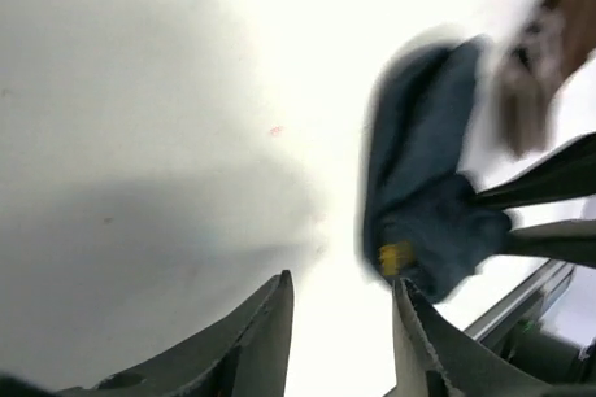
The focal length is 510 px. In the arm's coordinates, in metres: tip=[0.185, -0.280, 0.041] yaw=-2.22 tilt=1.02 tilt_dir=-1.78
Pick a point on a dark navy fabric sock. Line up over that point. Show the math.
Dark navy fabric sock: at (429, 236)
Spot straight below the gripper: (258, 251)
Error right in the image ≈ 0.061 m
Error up in the image ≈ -0.014 m, ignoring height (the point only appears above the landing spot because of the viewpoint)
Image right, in the arm's axes = (cos(yaw), sin(yaw)) = (cos(-2.22), sin(-2.22)) = (-0.605, -0.797)
Image up, in the arm's axes = (-sin(yaw), cos(yaw)) = (0.797, -0.605)
Move = error right * image right + error up * image up = 0.061 * (-0.605, -0.797) + (-0.014) * (0.797, -0.605) = (-0.048, -0.040) m
Goal = tip + move = (0.185, -0.280) + (-0.048, -0.040) = (0.137, -0.320) m
Distance to move = sqrt((-0.048)^2 + (-0.040)^2) = 0.062 m
Lined up before moving (within 0.02 m)? 0.062 >= 0.02, so no
